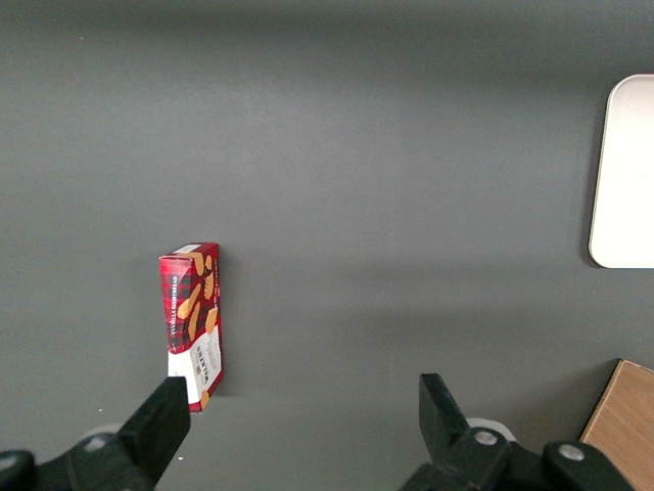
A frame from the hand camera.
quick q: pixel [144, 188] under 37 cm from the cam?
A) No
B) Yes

A)

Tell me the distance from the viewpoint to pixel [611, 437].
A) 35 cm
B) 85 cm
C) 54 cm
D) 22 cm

C)

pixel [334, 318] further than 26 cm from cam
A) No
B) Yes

B)

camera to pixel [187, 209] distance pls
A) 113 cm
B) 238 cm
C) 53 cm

C)

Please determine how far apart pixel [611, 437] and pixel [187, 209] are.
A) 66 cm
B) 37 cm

A)

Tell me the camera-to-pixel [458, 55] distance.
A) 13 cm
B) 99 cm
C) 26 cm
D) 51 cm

D)

